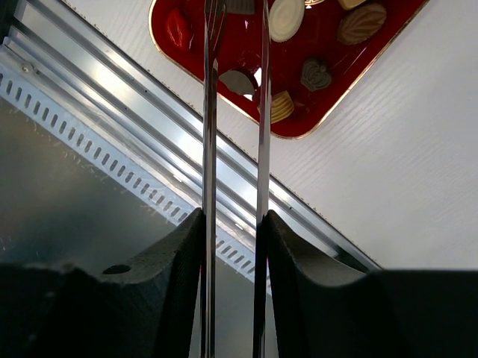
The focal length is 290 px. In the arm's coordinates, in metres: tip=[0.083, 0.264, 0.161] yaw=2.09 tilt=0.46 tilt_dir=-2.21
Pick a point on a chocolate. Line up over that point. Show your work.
Chocolate: at (316, 77)
Going straight down, the gripper lands at: (267, 130)
Gap right in the image ~ 0.039 m
Gap up in the image ~ 0.052 m
Image right, in the arm's axes = (cos(yaw), sin(yaw)) = (cos(2.09), sin(2.09)) = (-0.496, 0.868)
Image up, in the arm's axes = (-sin(yaw), cos(yaw)) = (-0.868, -0.496)
Move = gap right * image right + gap up * image up = 0.039 * (-0.496, 0.868) + 0.052 * (-0.868, -0.496) = (-0.064, 0.008) m
New position = tip + move = (0.083, 0.264) + (-0.064, 0.008) = (0.019, 0.272) m
Length of the move = sqrt((-0.064)**2 + 0.008**2) = 0.064 m
Lined up already (within 0.02 m)? 0.064 >= 0.02, so no
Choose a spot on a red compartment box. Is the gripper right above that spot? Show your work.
Red compartment box: at (314, 41)
Going straight down, the gripper lands at: (267, 130)
Gap right in the image ~ 0.035 m
Gap up in the image ~ 0.078 m
Image right, in the arm's axes = (cos(yaw), sin(yaw)) = (cos(2.09), sin(2.09)) = (-0.496, 0.868)
Image up, in the arm's axes = (-sin(yaw), cos(yaw)) = (-0.868, -0.496)
Move = gap right * image right + gap up * image up = 0.035 * (-0.496, 0.868) + 0.078 * (-0.868, -0.496) = (-0.085, -0.008) m
New position = tip + move = (0.083, 0.264) + (-0.085, -0.008) = (-0.002, 0.256) m
Length of the move = sqrt((-0.085)**2 + (-0.008)**2) = 0.085 m
Lined up (within 0.02 m)? 0.085 >= 0.02, so no
